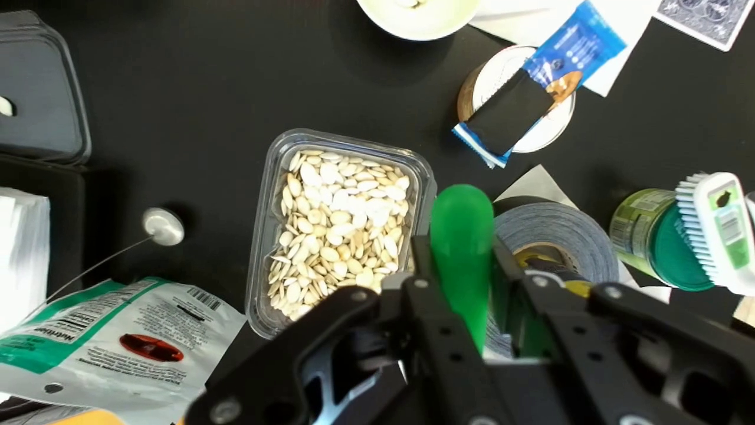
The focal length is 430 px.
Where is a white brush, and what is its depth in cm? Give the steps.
Location: (709, 195)
Endpoints: (705, 173), (732, 291)
Apparent span = √((732 − 705)² + (291 − 173)²) = 121 px
True span ≈ 10.3 cm
Distance = focal length × true span ÷ apparent span = 430 × 10.3 ÷ 121 = 36.6 cm
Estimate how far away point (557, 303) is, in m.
0.116
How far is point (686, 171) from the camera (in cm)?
44.0
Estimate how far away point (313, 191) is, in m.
0.389
